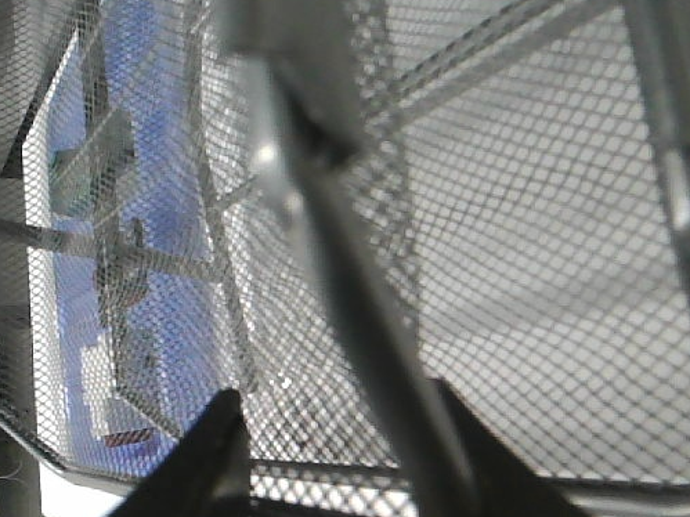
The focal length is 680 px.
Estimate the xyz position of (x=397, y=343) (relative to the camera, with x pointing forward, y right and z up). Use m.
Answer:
(0.064, 0.005, -0.008)

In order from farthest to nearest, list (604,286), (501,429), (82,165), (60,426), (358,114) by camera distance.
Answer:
(82,165) > (60,426) > (501,429) > (604,286) > (358,114)

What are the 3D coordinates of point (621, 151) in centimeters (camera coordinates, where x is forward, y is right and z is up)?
(16.5, 6.6, 2.5)

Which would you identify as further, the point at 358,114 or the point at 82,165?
the point at 82,165

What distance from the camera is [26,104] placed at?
0.284 meters

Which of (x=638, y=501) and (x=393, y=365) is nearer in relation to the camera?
(x=393, y=365)

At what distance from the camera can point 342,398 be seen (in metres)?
0.223

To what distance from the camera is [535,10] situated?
18.6 cm

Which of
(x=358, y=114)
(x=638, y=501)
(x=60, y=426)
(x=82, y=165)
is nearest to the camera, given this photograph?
(x=358, y=114)

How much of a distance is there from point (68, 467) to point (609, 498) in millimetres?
193

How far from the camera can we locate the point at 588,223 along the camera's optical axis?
0.178 m

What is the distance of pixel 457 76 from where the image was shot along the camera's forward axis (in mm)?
214

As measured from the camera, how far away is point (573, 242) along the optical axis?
0.605ft

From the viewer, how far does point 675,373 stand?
0.171 metres

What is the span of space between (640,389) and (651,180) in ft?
0.174

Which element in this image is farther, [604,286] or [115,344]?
[115,344]

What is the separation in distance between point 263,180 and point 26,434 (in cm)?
24.3

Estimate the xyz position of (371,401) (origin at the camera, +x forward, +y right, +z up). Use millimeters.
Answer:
(66, 3, -14)

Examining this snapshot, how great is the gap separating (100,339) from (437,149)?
0.151 meters

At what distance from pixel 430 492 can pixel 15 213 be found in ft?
0.837

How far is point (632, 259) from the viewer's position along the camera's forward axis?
0.578 ft

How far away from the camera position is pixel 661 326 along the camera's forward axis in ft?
0.574

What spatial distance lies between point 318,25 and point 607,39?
0.447 feet
